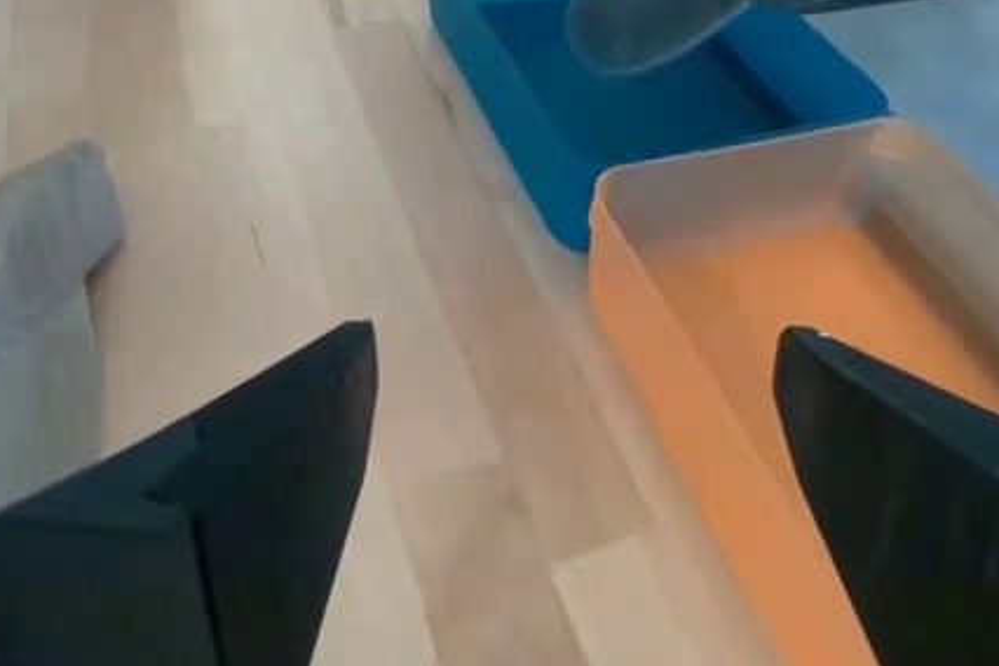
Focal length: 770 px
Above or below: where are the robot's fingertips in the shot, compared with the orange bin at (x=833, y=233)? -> Below.
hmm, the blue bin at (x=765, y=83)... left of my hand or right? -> Right.
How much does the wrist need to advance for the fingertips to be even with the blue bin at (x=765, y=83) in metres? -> 0.384 meters.
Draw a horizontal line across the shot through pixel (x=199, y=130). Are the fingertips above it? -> No.
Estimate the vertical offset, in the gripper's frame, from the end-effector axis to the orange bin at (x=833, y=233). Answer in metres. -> 0.082 meters down.
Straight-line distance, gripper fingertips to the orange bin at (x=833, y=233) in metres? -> 0.347 meters.
